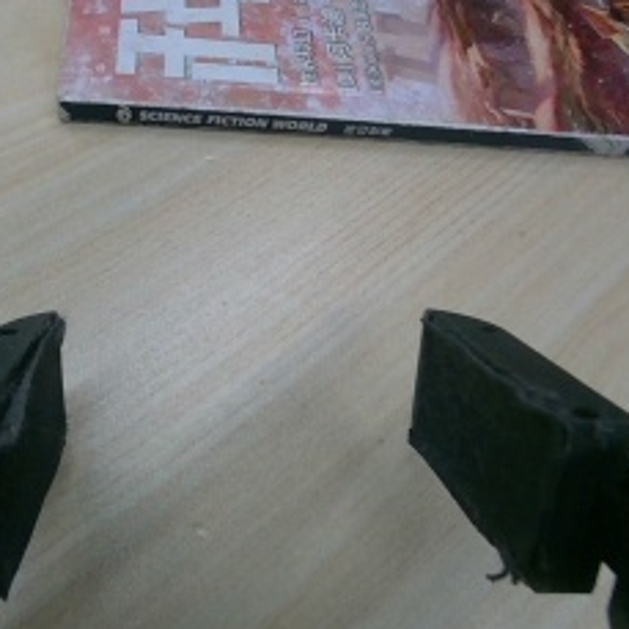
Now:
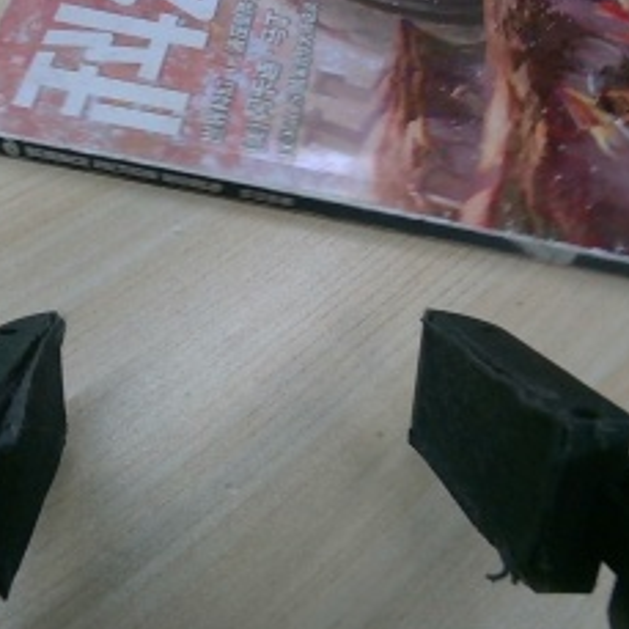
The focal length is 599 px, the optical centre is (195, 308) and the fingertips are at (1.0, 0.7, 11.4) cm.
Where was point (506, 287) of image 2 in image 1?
[525, 206]
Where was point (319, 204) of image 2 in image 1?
[417, 130]
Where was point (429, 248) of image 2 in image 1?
[487, 163]
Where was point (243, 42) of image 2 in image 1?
out of view
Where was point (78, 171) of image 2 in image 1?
[186, 129]
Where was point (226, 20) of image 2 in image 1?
out of view
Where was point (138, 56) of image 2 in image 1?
[215, 15]
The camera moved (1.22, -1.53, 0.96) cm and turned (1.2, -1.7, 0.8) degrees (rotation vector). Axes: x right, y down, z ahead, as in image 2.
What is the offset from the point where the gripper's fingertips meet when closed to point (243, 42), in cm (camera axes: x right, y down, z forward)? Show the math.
Same point in image 1: out of view, so can't triangulate
Estimated depth ≈ 16.0 cm
Right of the camera = (x − centre x) × depth / focal length = (243 − 195) × 16.0 / 599 = 1.3 cm
Down from the camera = (y − centre y) × depth / focal length = (42 − 308) × 16.0 / 599 = -7.1 cm
Offset = (right, down, depth) − fingertips = (1.3, -7.1, 16.0) − (1.0, 0.7, 11.4) = (0.3, -7.8, 4.6) cm
Would the fingertips close on that exact spot? no
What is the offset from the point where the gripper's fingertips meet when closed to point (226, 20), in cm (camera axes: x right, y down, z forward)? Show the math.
Same point in image 1: out of view, so can't triangulate
Estimated depth ≈ 16.4 cm
Right of the camera = (x − centre x) × depth / focal length = (226 − 195) × 16.4 / 599 = 0.8 cm
Down from the camera = (y − centre y) × depth / focal length = (20 − 308) × 16.4 / 599 = -7.9 cm
Offset = (right, down, depth) − fingertips = (0.8, -7.9, 16.4) − (1.0, 0.7, 11.4) = (-0.2, -8.6, 5.0) cm
Would the fingertips close on that exact spot? no
